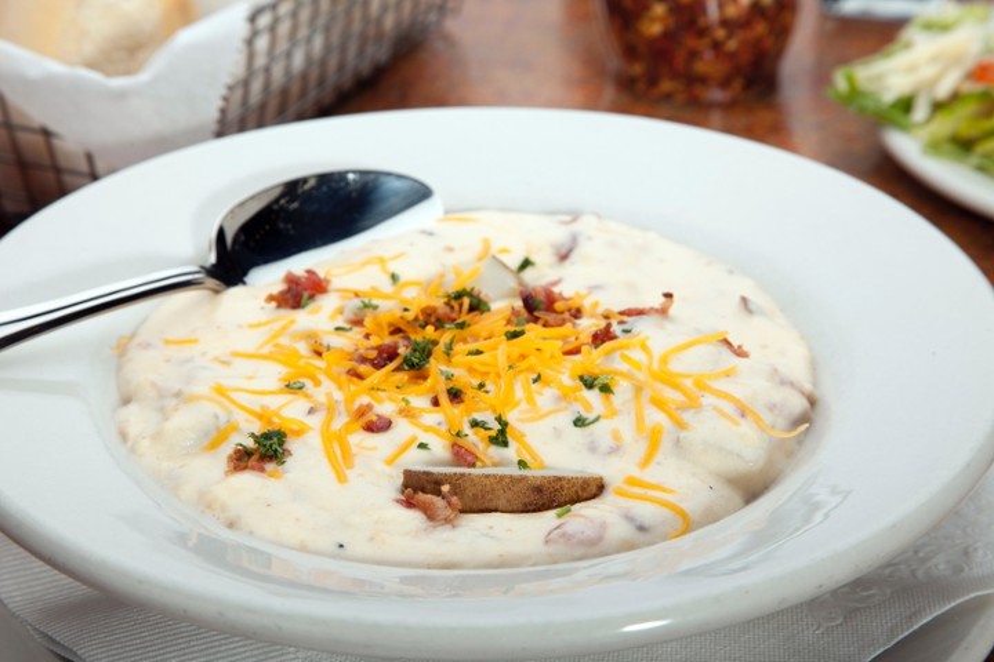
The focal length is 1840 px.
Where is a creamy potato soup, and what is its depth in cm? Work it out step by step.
Location: (472, 393)
Edges: (119, 410), (809, 382)
Size in pixels = √((809 - 119)² + (410 - 382)²) = 691 px
Real size ≈ 17.3 cm
Depth = focal length × real size / size in pixels = 1840 × 17.3 / 691 = 46.1 cm
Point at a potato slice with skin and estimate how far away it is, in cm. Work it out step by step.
Location: (505, 487)
Edges: (403, 483), (602, 491)
Size in pixels = √((602 - 403)² + (491 - 483)²) = 199 px
Real size ≈ 4.6 cm
Depth = focal length × real size / size in pixels = 1840 × 4.6 / 199 = 42.5 cm
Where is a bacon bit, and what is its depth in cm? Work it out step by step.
Location: (298, 290)
Edges: (267, 302), (327, 279)
Size in pixels = √((327 - 267)² + (302 - 279)²) = 64 px
Real size ≈ 1.8 cm
Depth = focal length × real size / size in pixels = 1840 × 1.8 / 64 = 51.8 cm
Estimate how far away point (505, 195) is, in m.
0.587
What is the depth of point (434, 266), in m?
0.533
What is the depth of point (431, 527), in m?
0.422
